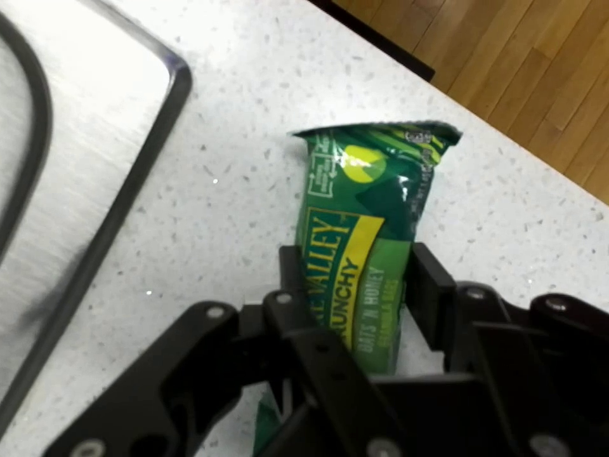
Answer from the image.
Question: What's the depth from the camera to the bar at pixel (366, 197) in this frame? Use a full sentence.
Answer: From the lens, the bar at pixel (366, 197) is about 15.2 cm away.

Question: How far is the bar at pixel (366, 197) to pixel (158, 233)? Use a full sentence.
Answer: distance from the bar at pixel (366, 197) to pixel (158, 233) is roughly 7.9 cm

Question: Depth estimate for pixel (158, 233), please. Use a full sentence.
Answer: Relative to the camera, pixel (158, 233) sits at a depth of 17.3 cm.

